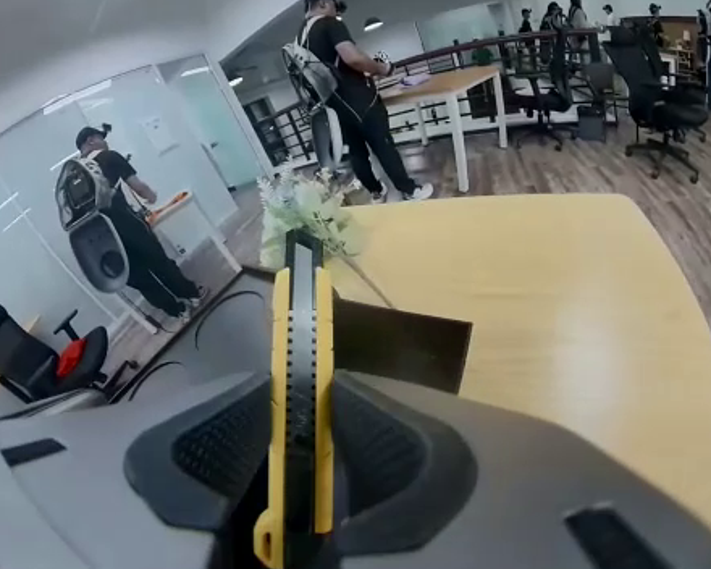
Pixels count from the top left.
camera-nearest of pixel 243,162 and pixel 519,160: Pixel 519,160
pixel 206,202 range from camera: 2.62 m
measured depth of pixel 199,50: 2.01 m
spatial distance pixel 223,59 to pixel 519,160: 3.84 m
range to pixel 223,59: 2.29 m
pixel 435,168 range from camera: 1.98 m
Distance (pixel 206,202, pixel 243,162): 1.29 m
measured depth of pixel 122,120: 1.49 m
